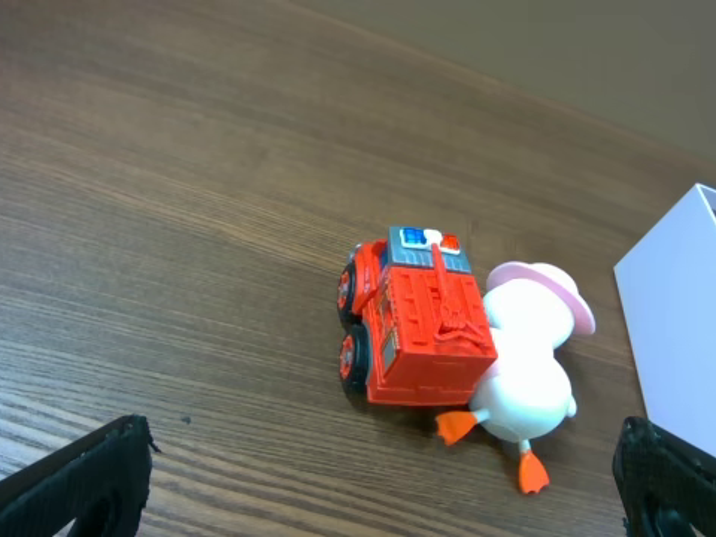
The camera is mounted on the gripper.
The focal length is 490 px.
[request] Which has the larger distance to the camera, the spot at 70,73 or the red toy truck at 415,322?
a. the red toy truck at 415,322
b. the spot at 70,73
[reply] b
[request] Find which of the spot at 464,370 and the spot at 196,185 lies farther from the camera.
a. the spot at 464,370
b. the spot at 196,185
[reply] b
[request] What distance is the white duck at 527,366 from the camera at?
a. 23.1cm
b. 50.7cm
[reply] a
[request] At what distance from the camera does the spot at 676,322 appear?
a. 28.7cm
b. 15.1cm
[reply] a
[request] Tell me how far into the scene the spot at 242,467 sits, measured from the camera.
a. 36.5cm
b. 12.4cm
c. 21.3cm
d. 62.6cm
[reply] c
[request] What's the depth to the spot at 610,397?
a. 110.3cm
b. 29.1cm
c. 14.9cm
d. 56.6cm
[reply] b
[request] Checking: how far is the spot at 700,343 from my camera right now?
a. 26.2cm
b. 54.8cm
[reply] a
